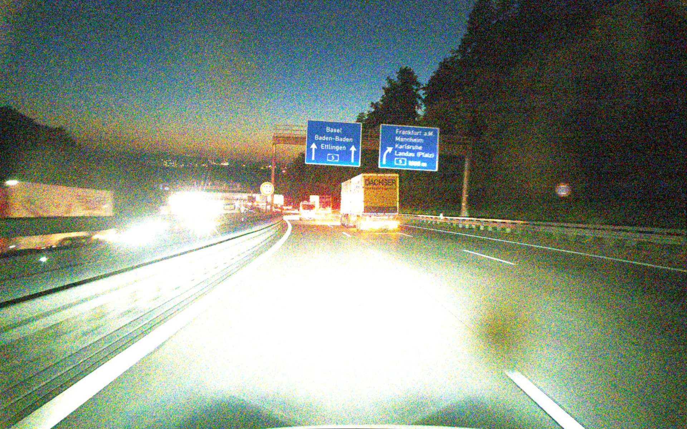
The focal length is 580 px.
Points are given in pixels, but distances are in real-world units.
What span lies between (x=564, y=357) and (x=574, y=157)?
36371 mm

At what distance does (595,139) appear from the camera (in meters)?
38.9

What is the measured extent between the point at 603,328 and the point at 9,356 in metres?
6.90

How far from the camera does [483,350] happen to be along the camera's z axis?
6418 millimetres

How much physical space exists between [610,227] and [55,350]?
1031 inches

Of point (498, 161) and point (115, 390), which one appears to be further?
point (498, 161)

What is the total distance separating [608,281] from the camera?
12567 mm

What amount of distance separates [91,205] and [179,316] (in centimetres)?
3082

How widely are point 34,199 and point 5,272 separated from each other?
26921mm

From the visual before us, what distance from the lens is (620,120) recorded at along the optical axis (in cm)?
3514

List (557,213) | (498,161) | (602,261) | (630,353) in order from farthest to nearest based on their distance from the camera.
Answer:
(498,161)
(557,213)
(602,261)
(630,353)

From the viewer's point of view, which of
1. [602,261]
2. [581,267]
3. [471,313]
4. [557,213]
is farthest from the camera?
[557,213]

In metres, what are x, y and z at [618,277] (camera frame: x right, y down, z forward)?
(6.25, 1.47, 13.38)

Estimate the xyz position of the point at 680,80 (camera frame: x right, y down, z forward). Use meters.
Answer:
(20.33, -7.65, 35.47)

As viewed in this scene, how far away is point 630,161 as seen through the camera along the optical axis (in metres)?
34.1

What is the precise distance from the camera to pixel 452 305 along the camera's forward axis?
9.47m

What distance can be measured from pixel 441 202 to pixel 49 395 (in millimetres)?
66267

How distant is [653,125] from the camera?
33435 millimetres

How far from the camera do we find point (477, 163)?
68.9 m

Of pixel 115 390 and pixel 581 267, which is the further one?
pixel 581 267

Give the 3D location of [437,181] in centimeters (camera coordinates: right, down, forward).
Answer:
(1143, -368, 7482)

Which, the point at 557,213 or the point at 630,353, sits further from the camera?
the point at 557,213

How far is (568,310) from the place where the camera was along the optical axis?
9.01 metres
